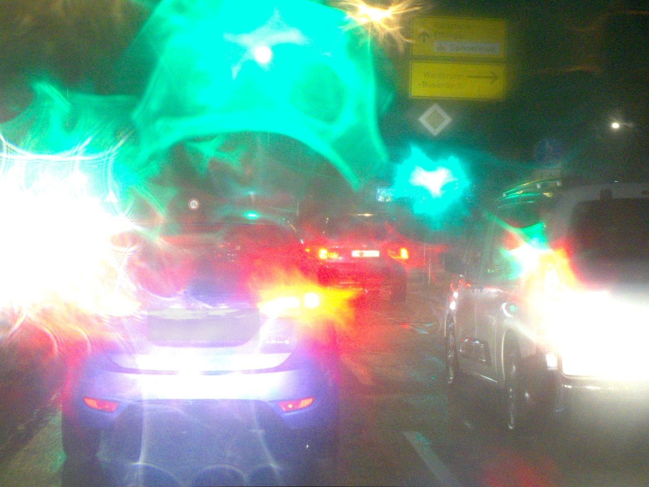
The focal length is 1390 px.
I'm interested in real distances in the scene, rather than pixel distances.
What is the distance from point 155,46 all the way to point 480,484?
211 feet

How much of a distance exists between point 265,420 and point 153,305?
90cm

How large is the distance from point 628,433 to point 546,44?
2076cm

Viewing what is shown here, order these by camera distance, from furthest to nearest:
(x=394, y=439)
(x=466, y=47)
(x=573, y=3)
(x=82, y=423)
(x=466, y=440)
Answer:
(x=466, y=47) > (x=573, y=3) > (x=394, y=439) > (x=466, y=440) > (x=82, y=423)

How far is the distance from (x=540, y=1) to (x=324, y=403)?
25.8 meters

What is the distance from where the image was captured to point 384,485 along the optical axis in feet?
26.0

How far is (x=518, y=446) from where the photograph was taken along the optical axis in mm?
8849

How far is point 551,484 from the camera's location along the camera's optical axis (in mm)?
8720

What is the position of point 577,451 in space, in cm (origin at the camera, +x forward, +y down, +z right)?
(882, 131, 160)

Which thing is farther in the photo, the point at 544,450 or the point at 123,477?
the point at 544,450

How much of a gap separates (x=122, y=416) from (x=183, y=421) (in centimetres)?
35

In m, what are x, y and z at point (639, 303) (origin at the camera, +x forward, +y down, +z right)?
(8.88, 0.38, 2.00)

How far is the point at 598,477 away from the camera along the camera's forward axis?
28.7 feet

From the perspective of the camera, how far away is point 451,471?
28.6ft

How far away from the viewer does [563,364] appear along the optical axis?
29.3 feet

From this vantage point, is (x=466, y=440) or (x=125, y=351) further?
(x=466, y=440)

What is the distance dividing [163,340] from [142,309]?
0.70 feet

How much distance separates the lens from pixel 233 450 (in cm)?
789

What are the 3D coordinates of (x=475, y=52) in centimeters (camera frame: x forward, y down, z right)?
(3264, -446, 354)

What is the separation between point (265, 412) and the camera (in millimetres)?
7879

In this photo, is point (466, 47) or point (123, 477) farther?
point (466, 47)

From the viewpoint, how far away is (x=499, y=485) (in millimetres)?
8743

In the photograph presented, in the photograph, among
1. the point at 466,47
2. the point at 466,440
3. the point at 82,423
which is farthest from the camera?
the point at 466,47
